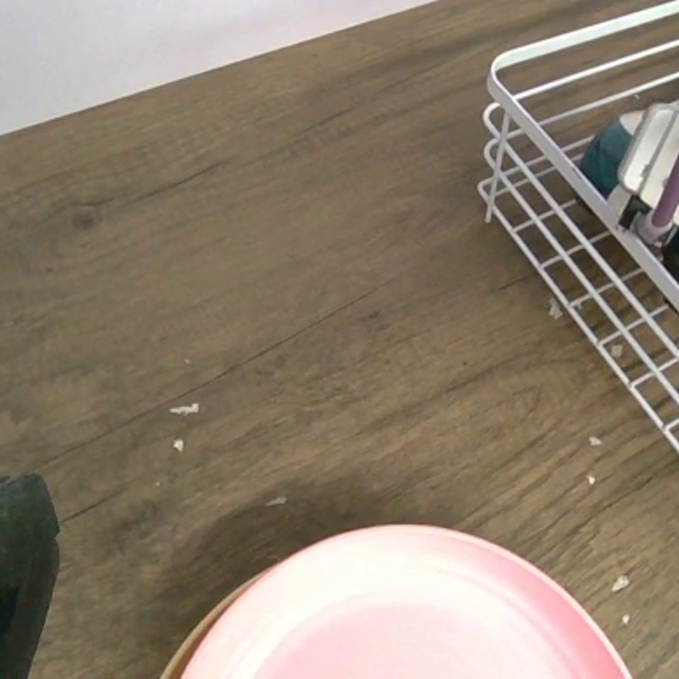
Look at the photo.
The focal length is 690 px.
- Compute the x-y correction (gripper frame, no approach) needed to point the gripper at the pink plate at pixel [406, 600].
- right 1.6 cm, then down 19.2 cm
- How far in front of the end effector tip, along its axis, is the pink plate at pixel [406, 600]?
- around 14.1 cm
